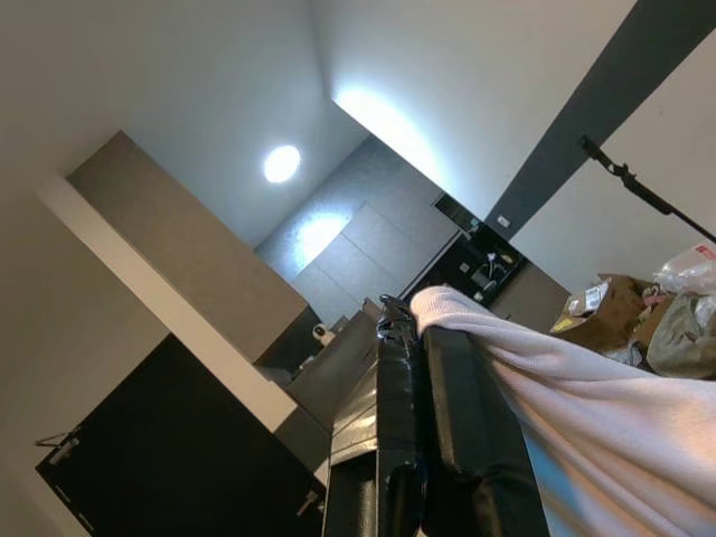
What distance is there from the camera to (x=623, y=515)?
0.08m

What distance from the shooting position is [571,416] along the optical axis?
0.09 meters

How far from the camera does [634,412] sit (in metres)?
0.09

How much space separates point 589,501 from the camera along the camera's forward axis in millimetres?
84

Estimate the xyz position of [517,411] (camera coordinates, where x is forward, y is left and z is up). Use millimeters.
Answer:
(93, -32, -29)

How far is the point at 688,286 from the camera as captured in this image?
130.9 cm

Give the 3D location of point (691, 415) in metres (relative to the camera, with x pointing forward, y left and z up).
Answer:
(0.081, -0.059, -0.026)

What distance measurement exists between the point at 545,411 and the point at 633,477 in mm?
18

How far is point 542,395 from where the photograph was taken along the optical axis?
0.294 ft

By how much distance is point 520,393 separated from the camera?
9.1 centimetres

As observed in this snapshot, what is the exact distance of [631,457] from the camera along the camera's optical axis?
82mm

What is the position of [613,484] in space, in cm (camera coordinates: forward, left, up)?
(8.1, -4.5, -3.9)

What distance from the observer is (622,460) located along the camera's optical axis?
0.273 feet

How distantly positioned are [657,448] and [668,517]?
0.01 m
